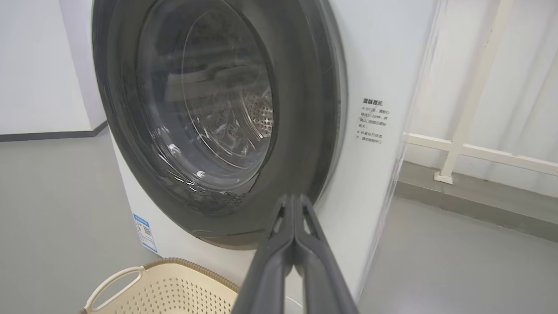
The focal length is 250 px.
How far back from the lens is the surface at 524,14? 28.5 inches
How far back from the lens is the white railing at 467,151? 35.1 inches
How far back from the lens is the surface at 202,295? 19.3 inches
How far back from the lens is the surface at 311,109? 9.6 inches
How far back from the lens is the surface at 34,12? 44.2 inches
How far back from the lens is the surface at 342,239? 13.0 inches
